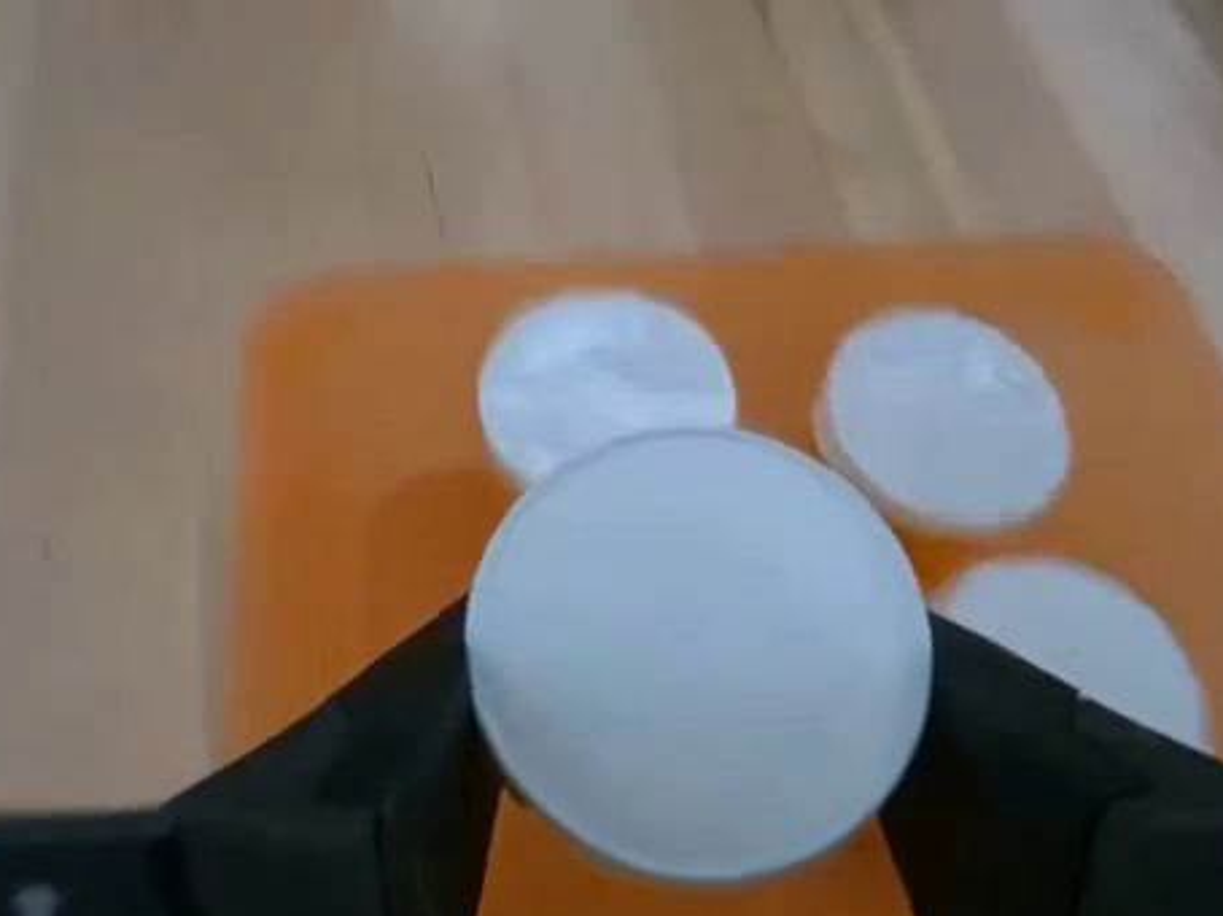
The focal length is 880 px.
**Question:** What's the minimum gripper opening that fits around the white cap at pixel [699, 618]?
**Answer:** The white cap at pixel [699, 618] measures 4.6 cm across.

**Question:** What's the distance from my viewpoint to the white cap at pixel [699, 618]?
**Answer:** The camera sees the white cap at pixel [699, 618] at a depth of 9.1 cm.

